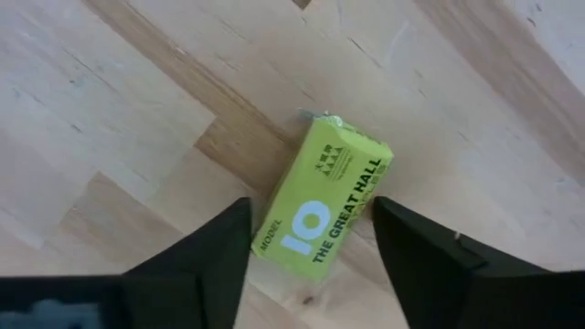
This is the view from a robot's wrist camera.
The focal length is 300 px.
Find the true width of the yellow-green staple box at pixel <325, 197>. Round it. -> Approx. 3 centimetres.
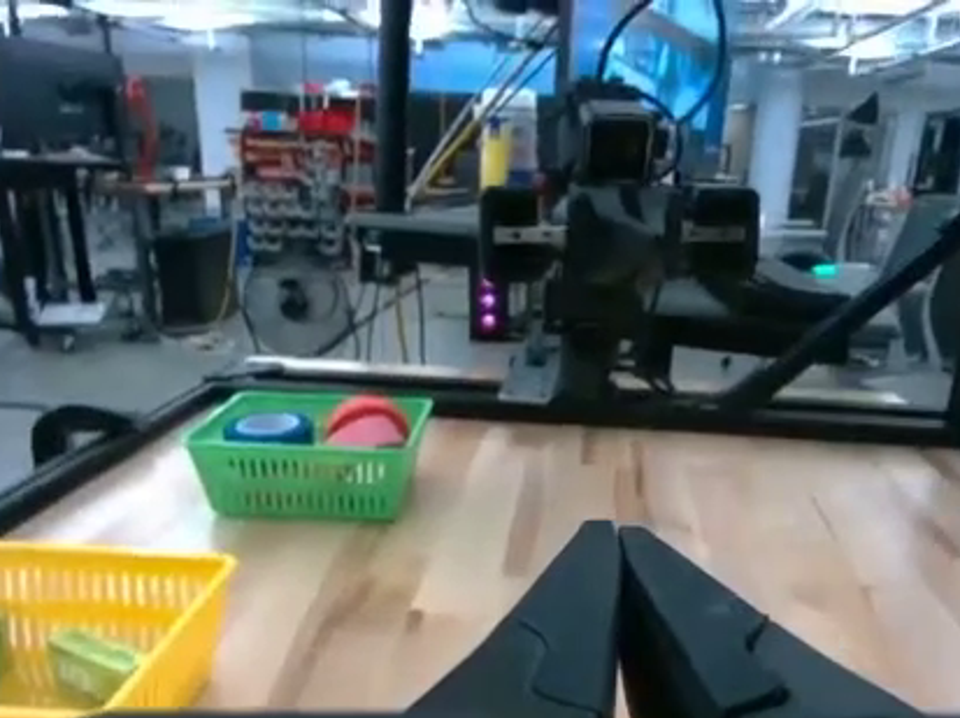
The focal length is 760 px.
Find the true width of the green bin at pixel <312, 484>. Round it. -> Approx. 14 centimetres.
